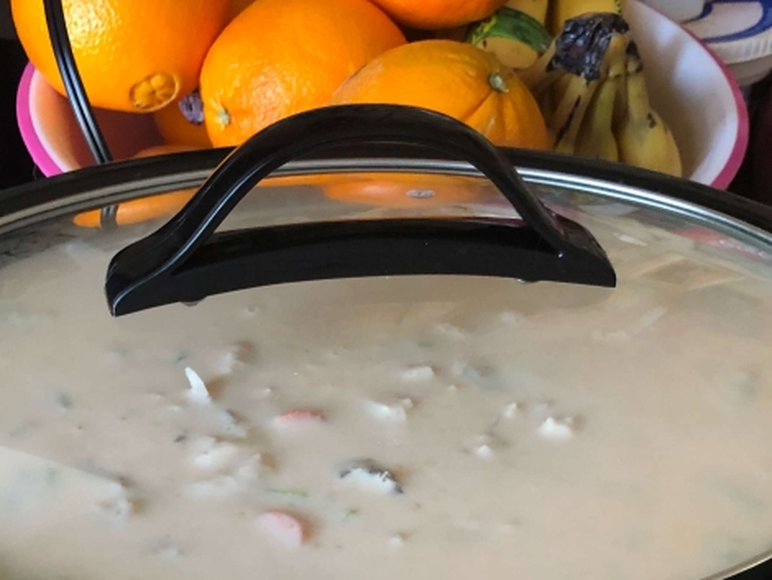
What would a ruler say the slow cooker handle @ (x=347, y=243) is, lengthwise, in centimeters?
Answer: Estimated 14.1 cm.
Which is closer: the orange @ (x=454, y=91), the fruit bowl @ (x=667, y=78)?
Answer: The orange is the nearer one.
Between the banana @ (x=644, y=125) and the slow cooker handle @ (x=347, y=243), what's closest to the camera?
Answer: Going with the slow cooker handle.
